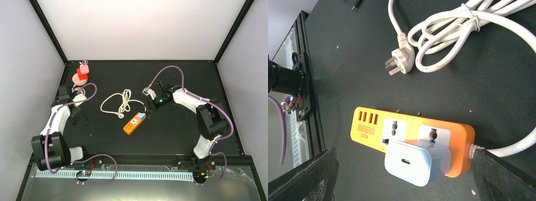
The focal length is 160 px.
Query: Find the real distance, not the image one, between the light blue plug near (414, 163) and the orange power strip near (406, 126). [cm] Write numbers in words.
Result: Six centimetres
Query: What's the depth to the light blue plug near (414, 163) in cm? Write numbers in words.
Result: Twelve centimetres
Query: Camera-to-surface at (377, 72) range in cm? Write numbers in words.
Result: Twenty-seven centimetres
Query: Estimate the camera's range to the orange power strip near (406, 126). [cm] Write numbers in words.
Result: Eighteen centimetres
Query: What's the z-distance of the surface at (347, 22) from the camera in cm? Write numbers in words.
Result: Thirty-seven centimetres
